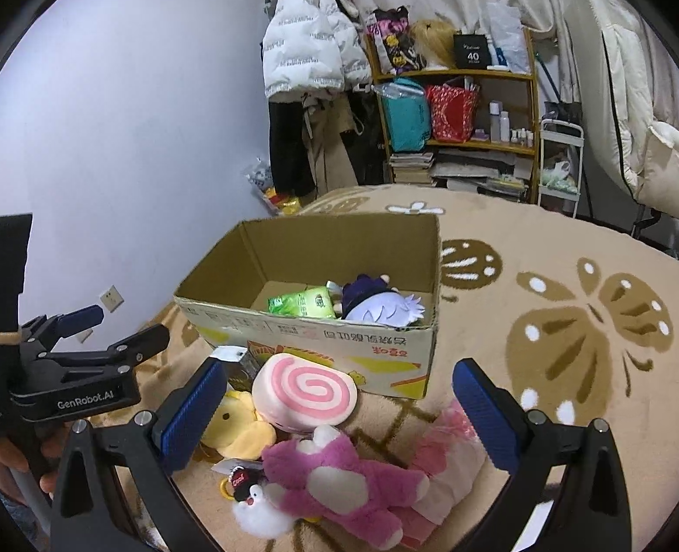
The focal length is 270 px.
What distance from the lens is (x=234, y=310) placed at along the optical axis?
0.650 feet

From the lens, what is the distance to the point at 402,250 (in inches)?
11.35

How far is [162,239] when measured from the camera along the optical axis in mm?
982

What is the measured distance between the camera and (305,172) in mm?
1162

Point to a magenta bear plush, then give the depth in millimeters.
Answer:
(341, 477), 141 millimeters

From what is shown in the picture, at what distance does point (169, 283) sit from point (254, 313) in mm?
1118

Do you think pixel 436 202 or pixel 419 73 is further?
pixel 419 73

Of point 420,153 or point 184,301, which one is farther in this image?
point 420,153

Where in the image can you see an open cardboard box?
[297, 329]

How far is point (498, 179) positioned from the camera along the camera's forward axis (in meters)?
0.97

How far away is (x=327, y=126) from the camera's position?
1.08m

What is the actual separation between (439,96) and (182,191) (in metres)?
1.16

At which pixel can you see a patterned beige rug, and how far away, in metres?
[559, 342], 0.216 metres

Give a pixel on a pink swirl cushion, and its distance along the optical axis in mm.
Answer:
[304, 396], 185 mm

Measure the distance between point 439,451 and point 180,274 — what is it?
4.074 ft

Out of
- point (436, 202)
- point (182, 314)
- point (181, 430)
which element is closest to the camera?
point (181, 430)

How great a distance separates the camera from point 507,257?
13.31 inches

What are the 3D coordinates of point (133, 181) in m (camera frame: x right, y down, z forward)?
(-0.836, -0.388, 0.803)

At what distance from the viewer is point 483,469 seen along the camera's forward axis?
0.15 metres

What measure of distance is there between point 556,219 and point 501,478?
0.49 metres

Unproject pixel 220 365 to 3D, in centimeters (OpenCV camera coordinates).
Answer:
(-5.0, 3.7, 10.0)
